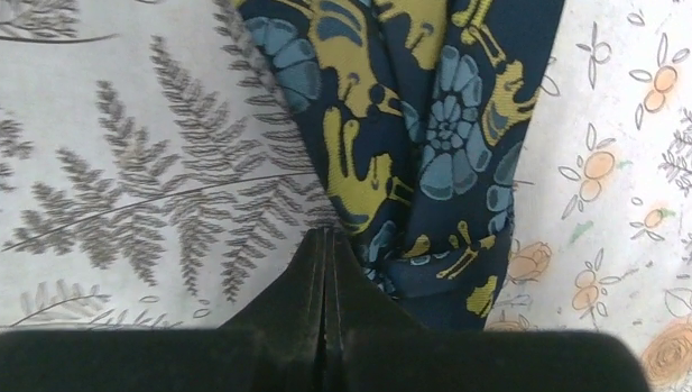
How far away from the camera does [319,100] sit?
129 mm

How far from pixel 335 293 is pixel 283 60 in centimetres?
6.2

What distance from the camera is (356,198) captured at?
14.1cm

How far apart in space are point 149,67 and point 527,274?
0.500 ft

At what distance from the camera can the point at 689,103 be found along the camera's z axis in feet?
0.584

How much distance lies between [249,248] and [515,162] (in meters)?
0.086

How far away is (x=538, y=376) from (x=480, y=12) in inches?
4.55

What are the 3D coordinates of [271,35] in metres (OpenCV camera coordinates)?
(-0.019, -0.040, 0.119)

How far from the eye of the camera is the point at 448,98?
5.28 inches

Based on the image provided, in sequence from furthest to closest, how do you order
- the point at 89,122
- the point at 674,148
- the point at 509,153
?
the point at 674,148 > the point at 509,153 > the point at 89,122

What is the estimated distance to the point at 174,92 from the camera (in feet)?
0.410

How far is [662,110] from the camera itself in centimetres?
17.5

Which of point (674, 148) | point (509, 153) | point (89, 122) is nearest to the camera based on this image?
point (89, 122)

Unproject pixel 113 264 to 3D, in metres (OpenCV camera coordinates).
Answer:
(-0.068, 0.020, 0.139)

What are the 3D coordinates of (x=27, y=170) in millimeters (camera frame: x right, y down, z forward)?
(-83, -7, 122)

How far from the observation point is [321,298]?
3.69 inches

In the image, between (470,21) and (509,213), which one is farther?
(509,213)

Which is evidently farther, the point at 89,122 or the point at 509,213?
the point at 509,213

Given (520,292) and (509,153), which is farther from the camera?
(520,292)

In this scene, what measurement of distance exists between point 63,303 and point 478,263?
0.125m

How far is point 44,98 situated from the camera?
0.117 metres

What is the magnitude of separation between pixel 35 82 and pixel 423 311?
4.86 inches

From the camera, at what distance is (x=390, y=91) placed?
0.134 meters
